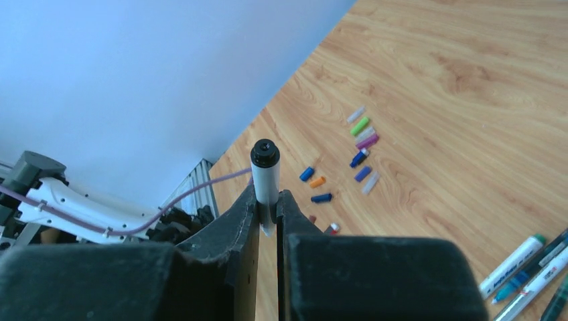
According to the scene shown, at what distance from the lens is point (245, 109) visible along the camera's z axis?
898 millimetres

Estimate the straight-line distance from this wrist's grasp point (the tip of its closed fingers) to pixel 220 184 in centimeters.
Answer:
68.0

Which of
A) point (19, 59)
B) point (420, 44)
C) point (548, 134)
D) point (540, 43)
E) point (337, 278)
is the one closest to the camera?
point (337, 278)

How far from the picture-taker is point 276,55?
2.729 feet

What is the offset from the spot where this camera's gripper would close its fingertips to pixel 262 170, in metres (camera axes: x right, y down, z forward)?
(-0.001, -0.014, -0.046)

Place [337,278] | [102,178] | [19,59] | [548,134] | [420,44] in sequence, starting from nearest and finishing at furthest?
[337,278] < [548,134] < [420,44] < [19,59] < [102,178]

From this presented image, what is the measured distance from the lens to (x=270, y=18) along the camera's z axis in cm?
77.2

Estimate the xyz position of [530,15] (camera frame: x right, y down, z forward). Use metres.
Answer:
(0.369, -0.213, 0.422)

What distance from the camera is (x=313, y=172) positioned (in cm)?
57.3

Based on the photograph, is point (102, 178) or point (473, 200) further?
point (102, 178)

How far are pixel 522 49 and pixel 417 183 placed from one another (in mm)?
242

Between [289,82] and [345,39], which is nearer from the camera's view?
[345,39]

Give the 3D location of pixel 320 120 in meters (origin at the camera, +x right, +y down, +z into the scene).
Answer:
(0.087, -0.084, 0.636)

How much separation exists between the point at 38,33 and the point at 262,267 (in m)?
0.709

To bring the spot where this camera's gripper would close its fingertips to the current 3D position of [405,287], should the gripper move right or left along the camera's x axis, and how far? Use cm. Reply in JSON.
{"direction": "right", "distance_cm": 1.9}

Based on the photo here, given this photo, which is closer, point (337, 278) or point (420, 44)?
point (337, 278)

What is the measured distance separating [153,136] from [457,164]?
2.558 ft

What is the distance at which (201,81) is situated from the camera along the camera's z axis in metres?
0.807

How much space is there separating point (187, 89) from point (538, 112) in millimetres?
753

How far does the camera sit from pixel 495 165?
0.363 metres

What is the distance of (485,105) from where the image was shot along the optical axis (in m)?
0.406

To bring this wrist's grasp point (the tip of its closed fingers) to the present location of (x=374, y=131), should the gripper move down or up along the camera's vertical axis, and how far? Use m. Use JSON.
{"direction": "up", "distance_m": 0.068}

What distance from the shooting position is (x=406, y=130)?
0.477 metres

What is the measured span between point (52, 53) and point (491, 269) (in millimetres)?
922

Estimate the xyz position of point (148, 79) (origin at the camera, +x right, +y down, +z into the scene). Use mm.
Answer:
(-354, -212, 761)

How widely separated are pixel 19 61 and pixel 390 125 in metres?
0.824

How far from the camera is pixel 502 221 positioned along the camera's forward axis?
0.332 m
